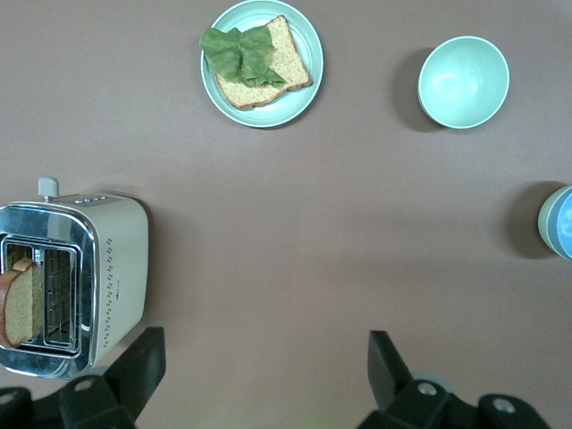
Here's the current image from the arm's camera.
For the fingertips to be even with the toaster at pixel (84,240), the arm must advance 29 centimetres.
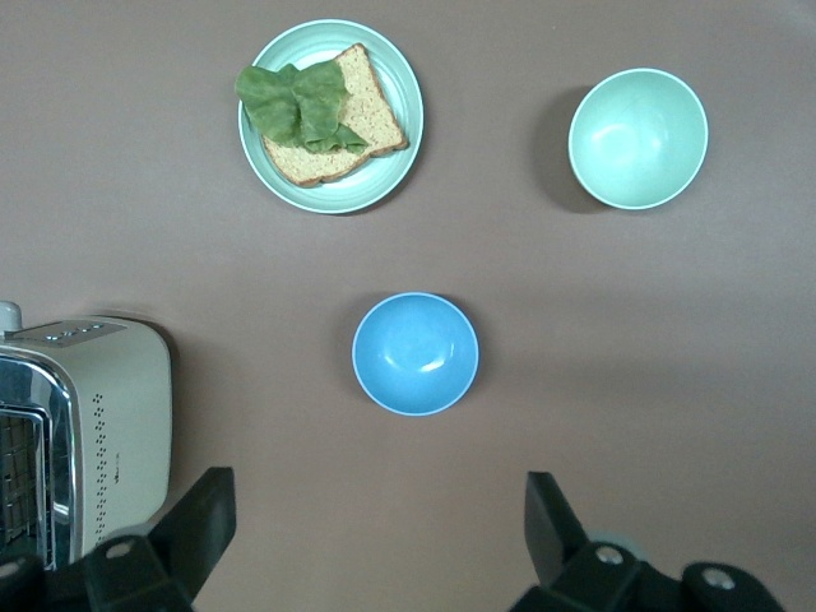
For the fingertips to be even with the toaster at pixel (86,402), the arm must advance 27 centimetres.
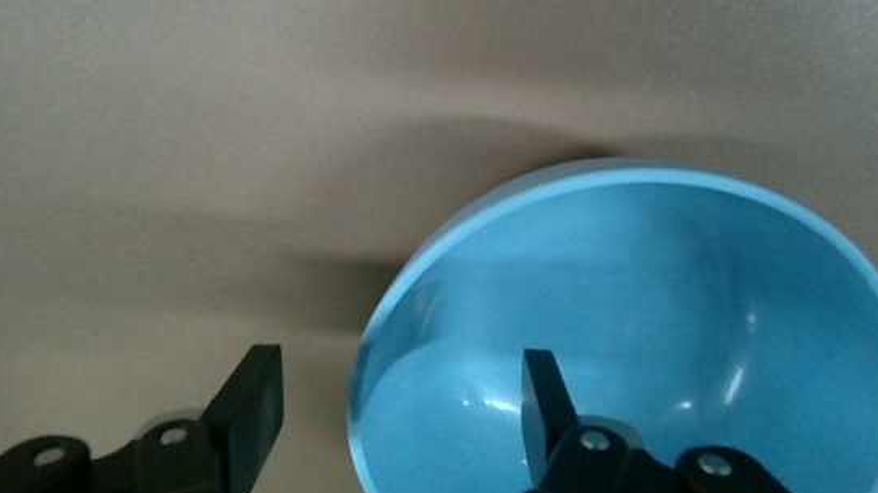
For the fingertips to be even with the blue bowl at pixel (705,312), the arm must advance 3 centimetres.
